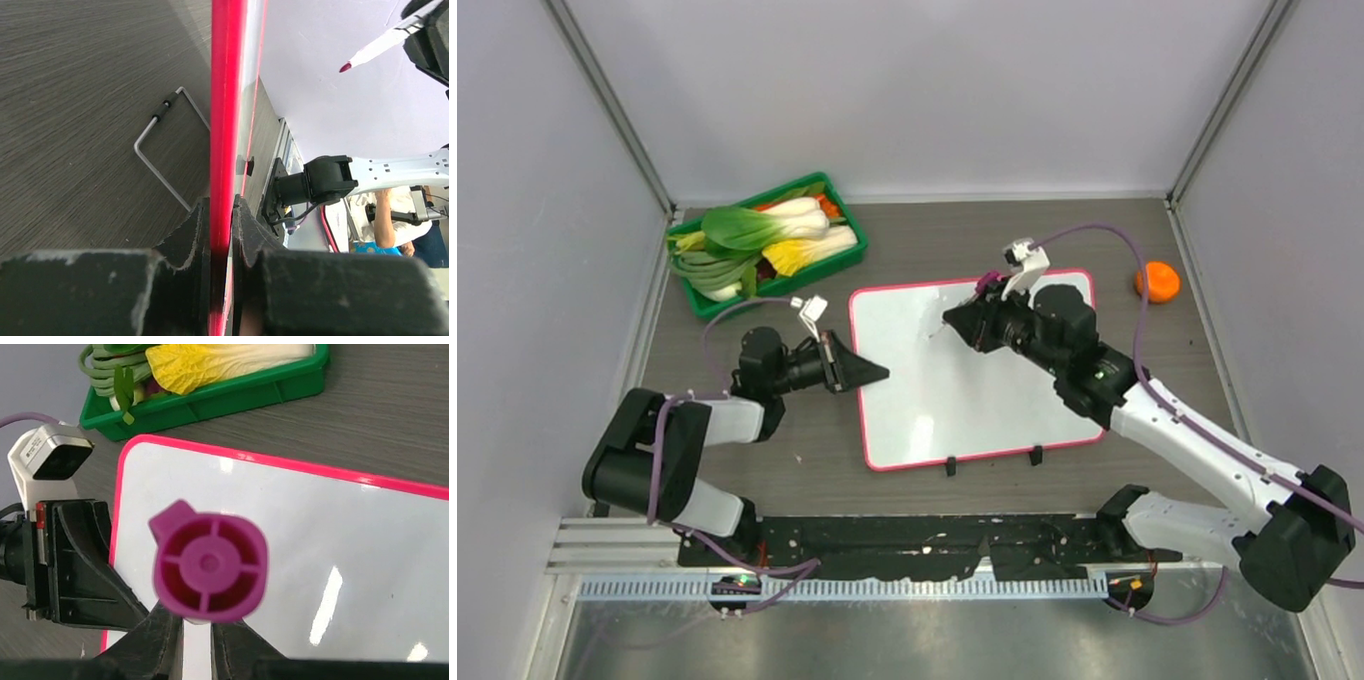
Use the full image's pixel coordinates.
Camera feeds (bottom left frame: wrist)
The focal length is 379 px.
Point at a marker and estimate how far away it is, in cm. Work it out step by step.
Pixel: (209, 560)
Endpoints: (208, 512), (208, 620)
Size in the image = 620 − 512 = 108 px
Real size ≈ 2.0 cm
Distance from the camera = focal length × real size ÷ size in the image = 379 × 2.0 ÷ 108 = 7.0 cm
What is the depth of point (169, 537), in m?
0.068
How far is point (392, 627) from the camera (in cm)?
20.3
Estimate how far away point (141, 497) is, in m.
0.296
